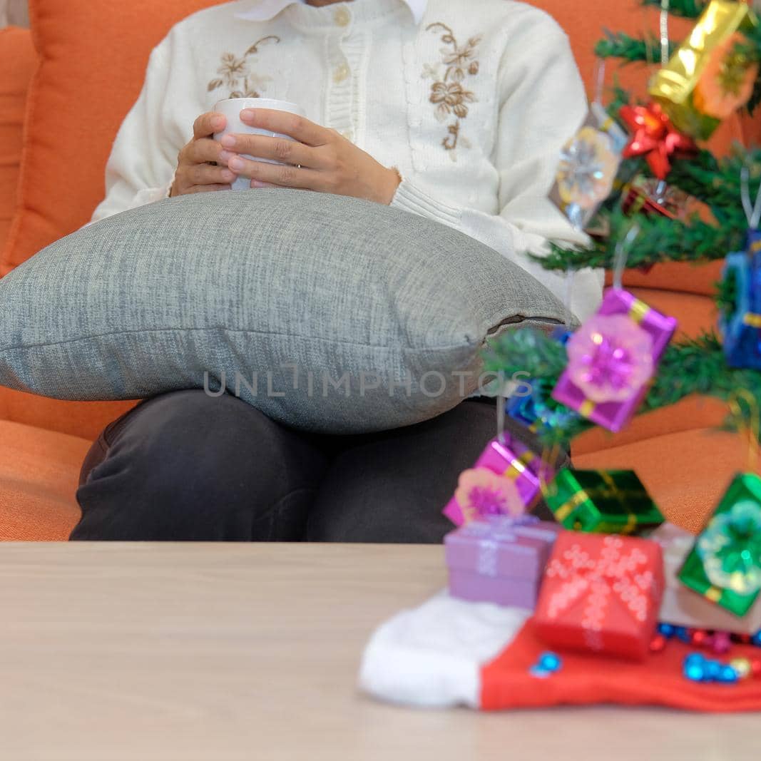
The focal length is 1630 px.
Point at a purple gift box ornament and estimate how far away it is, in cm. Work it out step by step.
Location: (614, 359)
Opposite edges: (585, 416), (642, 302)
Span in pixels = √((642 − 585)² + (416 − 302)²) = 127 px
True span ≈ 5.2 cm
Distance = focal length × true span / span in pixels = 1630 × 5.2 / 127 = 66.7 cm
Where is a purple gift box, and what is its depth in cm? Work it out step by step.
Location: (657, 344)
Opposite edges: (590, 420), (647, 306)
Span in pixels = √((647 − 590)² + (420 − 306)²) = 127 px
True span ≈ 5.2 cm
Distance = focal length × true span / span in pixels = 1630 × 5.2 / 127 = 66.7 cm
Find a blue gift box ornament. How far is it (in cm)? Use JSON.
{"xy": [760, 300], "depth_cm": 64.3}
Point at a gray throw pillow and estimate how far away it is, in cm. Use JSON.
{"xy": [254, 308], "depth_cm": 98.3}
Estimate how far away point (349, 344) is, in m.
0.958
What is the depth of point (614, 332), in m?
0.665
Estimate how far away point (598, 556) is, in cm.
65.5
